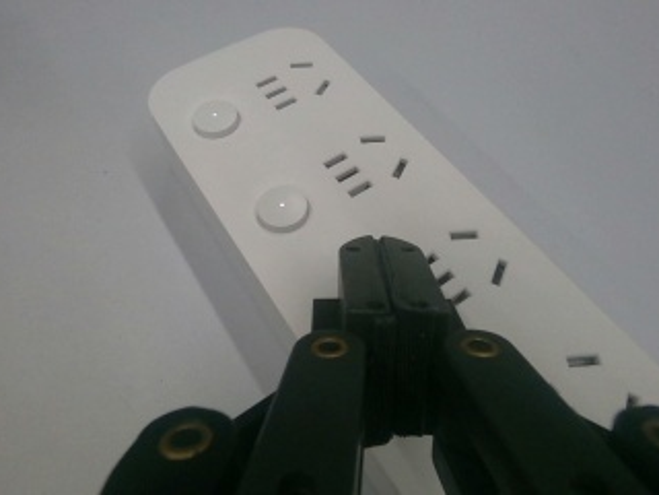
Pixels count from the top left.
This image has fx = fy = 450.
Estimate how far from the lens the point at <417, 448> is. Report lengths in mm. A rough figure will do. Spell it out.
Answer:
Seventy-nine millimetres
Estimate how far from the lens the point at <229, 246> is. Report lengths in mm. A rough figure will do. Spell it out.
Answer:
One hundred thirty-one millimetres
Estimate how far from the lens the point at <559, 180> is. Report lengths in mm. A rough figure will do. Spell it out.
Answer:
One hundred seventy-one millimetres
Estimate how far from the lens the point at <484, 250> is. Report lengths in mm. A rough figure will do. Spell it out.
Answer:
One hundred nineteen millimetres
